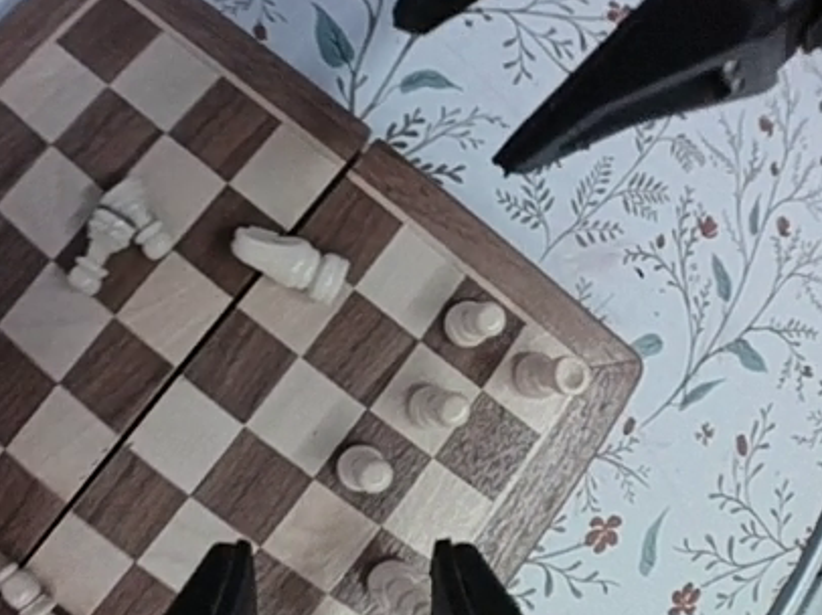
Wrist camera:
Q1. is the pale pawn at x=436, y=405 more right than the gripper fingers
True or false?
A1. True

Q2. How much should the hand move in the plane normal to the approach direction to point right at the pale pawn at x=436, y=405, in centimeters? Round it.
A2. Right by 3 centimeters, down by 7 centimeters

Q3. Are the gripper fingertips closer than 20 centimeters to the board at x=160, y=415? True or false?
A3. True

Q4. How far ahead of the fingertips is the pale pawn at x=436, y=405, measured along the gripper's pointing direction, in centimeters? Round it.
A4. 12 centimeters

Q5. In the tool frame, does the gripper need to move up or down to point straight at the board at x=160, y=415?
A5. Down

